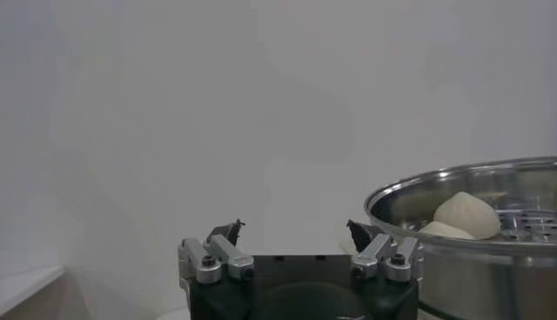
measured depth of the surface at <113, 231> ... 633 mm
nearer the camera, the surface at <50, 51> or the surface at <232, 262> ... the surface at <232, 262>
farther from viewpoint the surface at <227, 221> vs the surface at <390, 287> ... the surface at <227, 221>
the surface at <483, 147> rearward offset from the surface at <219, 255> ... 524 mm
